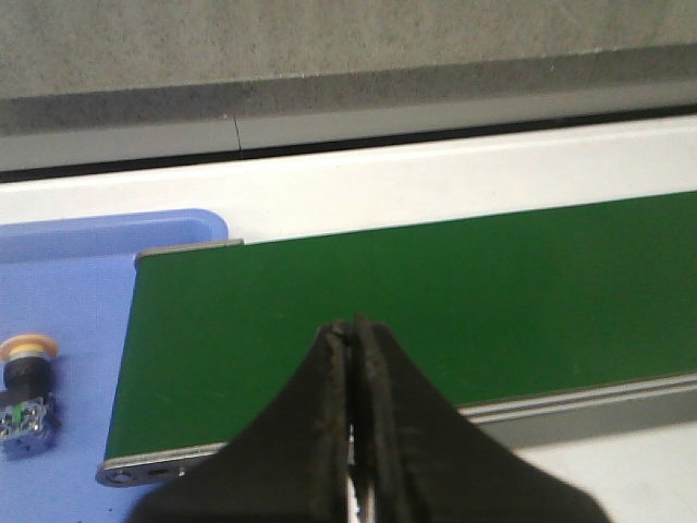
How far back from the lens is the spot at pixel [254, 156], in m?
Somewhere near 0.577 m.
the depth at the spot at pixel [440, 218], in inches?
I'd estimate 20.0 in.
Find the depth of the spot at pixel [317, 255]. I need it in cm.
That's 39.0 cm.
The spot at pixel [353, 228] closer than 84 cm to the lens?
Yes
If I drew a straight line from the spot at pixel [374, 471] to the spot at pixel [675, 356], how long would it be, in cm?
32.2 cm
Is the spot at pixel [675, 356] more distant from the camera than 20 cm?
Yes
